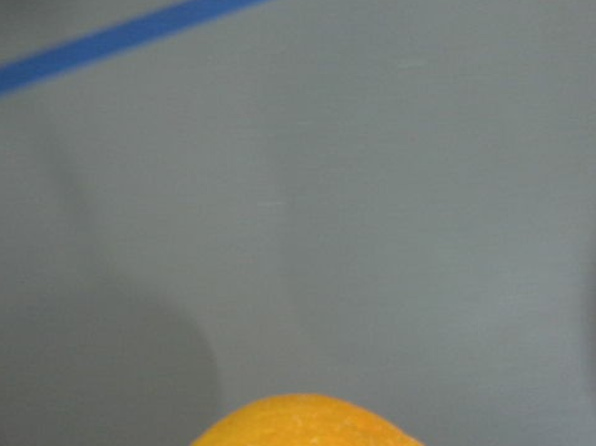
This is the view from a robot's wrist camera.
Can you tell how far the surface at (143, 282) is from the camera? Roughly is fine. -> It's about 21cm away.
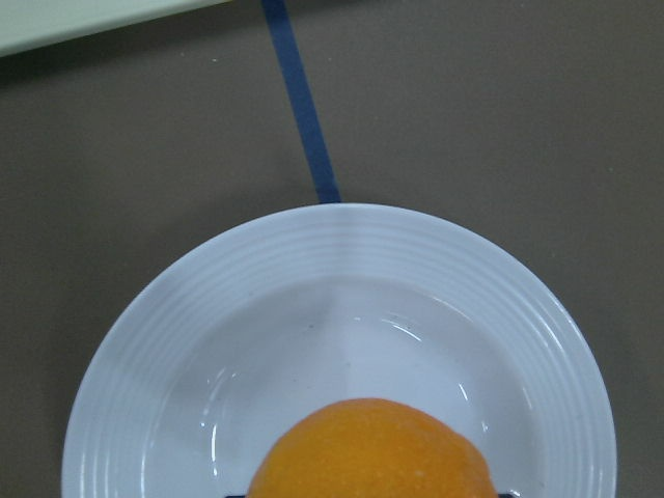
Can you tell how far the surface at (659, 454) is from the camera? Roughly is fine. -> It's about 22cm away.
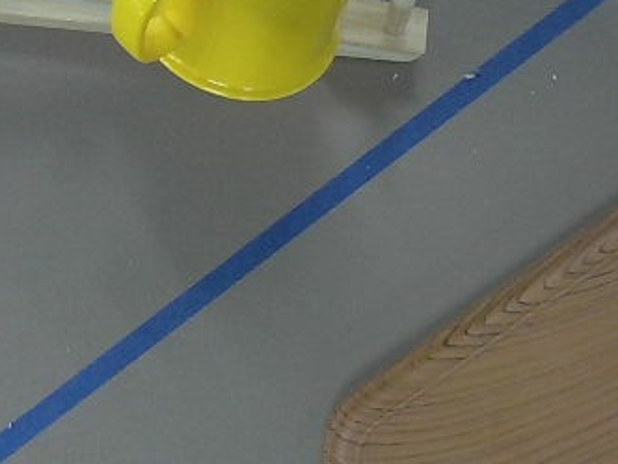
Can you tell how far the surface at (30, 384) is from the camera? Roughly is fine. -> It's about 36cm away.
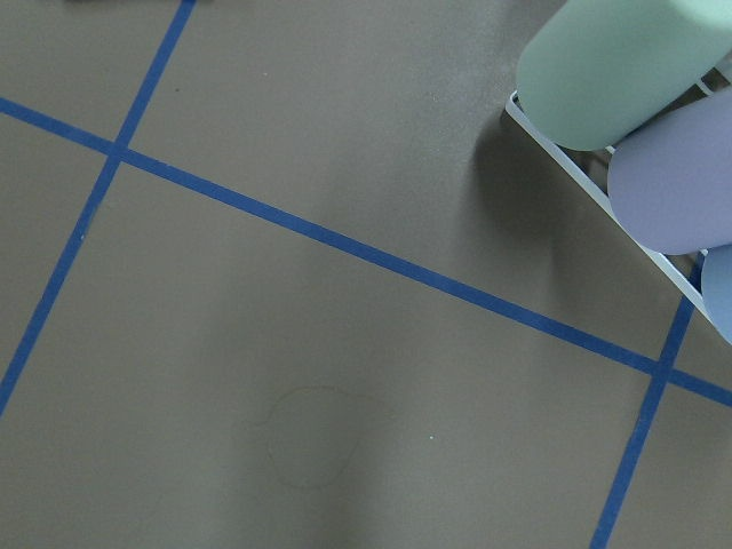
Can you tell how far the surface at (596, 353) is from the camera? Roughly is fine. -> It's about 35cm away.
